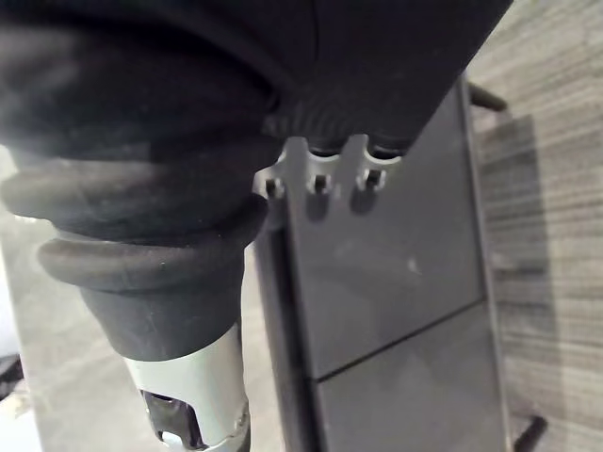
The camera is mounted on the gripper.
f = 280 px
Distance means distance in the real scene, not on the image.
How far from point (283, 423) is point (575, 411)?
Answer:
I get 67 cm.
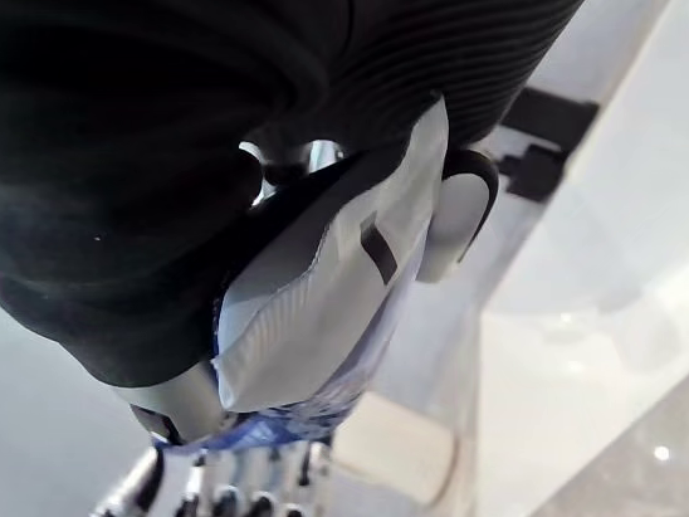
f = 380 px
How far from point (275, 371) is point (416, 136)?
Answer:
I get 5 cm.
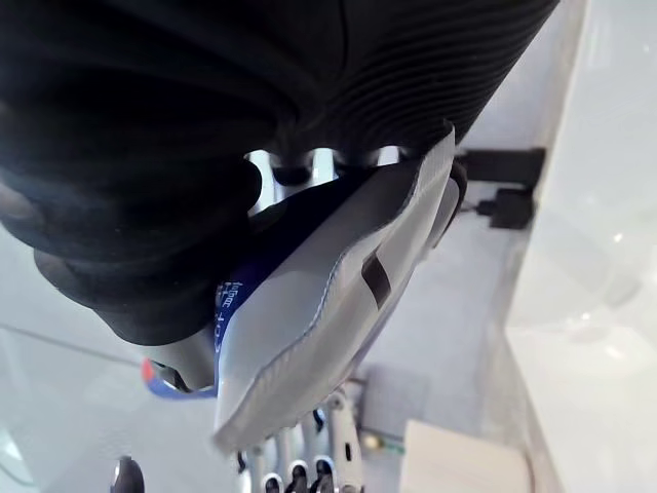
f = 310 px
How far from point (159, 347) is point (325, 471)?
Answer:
I get 11 cm.
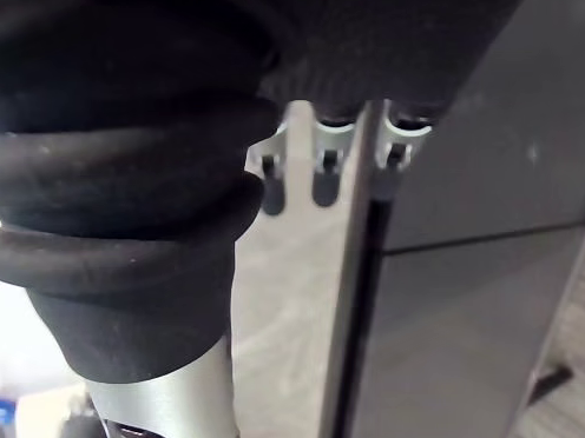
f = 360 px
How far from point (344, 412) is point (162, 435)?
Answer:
I get 34 cm.
